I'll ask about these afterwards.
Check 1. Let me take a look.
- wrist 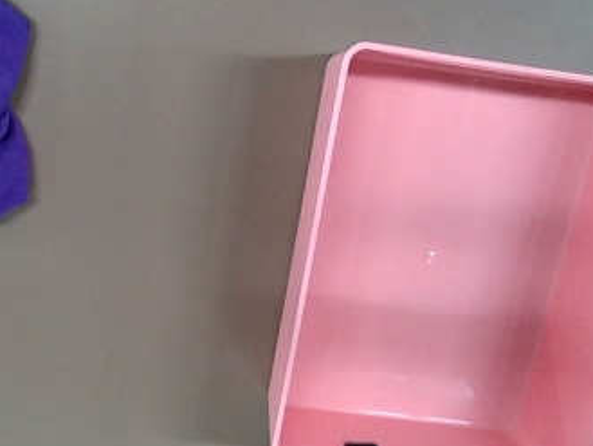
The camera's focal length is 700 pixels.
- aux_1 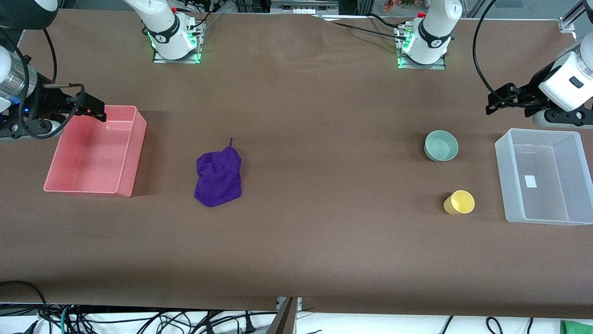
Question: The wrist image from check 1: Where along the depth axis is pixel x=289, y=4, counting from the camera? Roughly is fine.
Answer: 53 centimetres

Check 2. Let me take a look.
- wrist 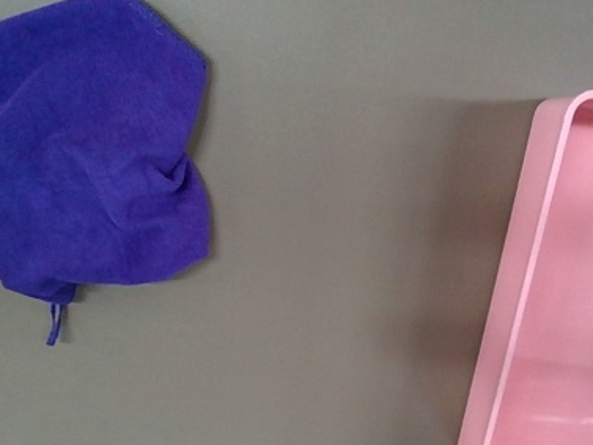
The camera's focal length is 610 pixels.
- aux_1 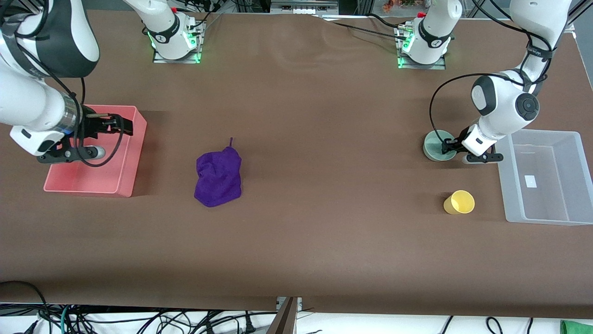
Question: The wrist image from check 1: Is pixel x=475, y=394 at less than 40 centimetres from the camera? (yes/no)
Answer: No

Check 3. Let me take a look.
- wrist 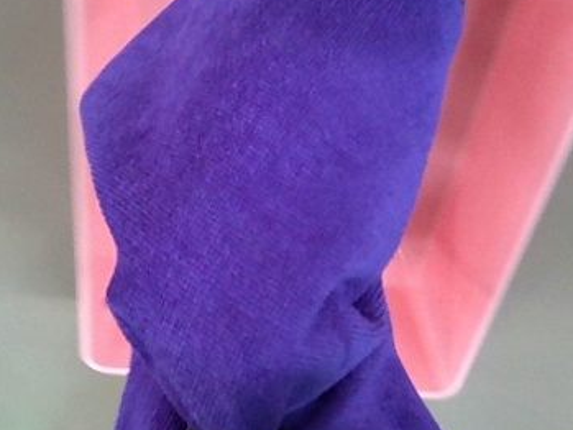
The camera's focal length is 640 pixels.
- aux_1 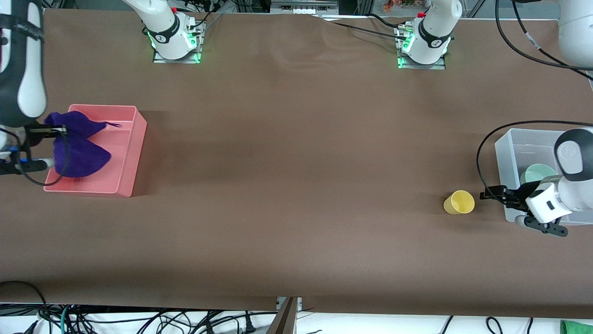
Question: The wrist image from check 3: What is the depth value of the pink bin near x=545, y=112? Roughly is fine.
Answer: 33 centimetres

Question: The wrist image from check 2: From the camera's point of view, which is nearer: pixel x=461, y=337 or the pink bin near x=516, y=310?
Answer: The pink bin near x=516, y=310

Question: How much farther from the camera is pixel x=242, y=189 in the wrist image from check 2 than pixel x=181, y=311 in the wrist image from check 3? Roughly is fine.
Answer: 33 centimetres

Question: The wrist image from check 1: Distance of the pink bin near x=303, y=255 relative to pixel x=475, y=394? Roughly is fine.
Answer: 23 centimetres

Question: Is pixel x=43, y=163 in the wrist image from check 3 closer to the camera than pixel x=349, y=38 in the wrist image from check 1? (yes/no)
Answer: Yes

